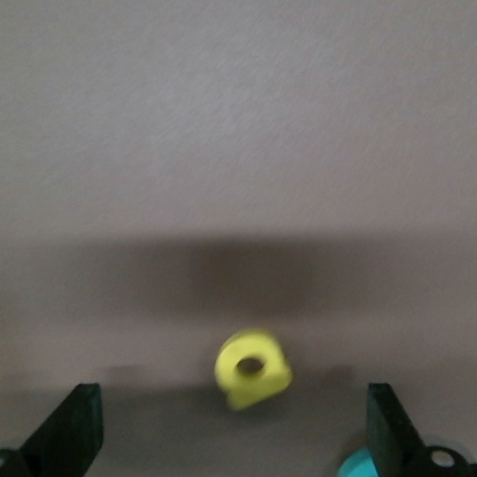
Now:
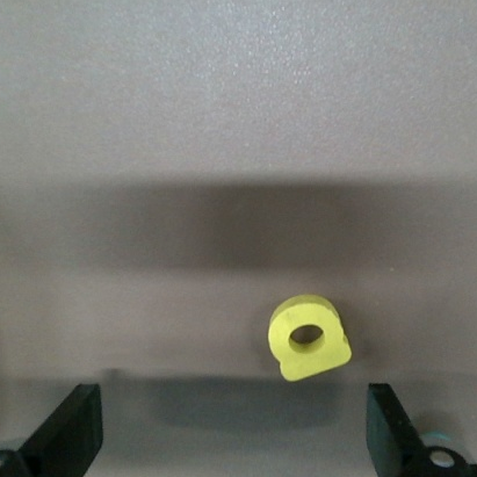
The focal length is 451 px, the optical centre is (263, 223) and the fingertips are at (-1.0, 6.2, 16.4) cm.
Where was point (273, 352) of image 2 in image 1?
[221, 382]
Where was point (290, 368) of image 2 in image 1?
[235, 397]
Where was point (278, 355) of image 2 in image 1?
[226, 385]
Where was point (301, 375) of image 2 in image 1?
[244, 403]
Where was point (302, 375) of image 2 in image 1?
[245, 403]
